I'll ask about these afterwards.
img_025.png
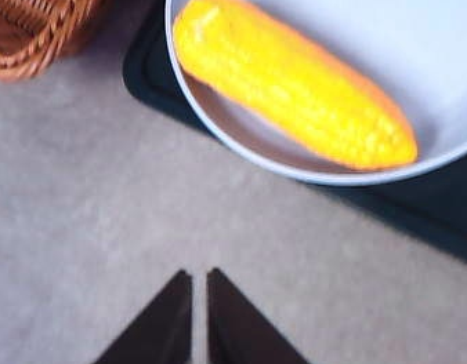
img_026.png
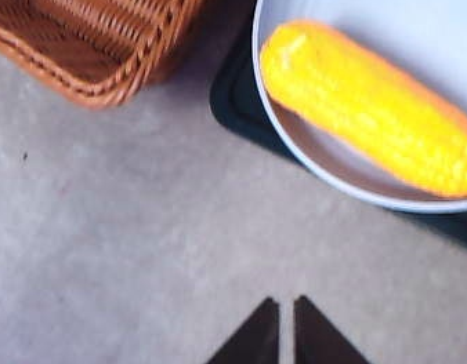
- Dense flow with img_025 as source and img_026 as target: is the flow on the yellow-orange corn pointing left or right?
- Right
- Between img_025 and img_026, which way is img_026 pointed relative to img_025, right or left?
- Left
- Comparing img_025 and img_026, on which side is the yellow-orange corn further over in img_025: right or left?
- Left
